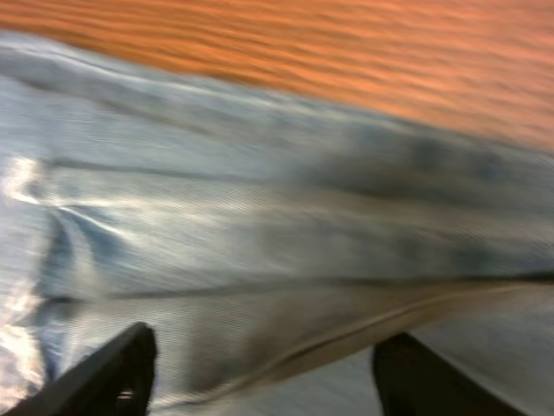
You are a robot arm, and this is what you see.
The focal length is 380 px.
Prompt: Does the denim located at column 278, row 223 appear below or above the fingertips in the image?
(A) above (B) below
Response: A

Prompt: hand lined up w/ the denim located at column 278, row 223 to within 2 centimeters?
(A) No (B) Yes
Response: B

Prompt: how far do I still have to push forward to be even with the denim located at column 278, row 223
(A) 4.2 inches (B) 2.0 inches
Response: B

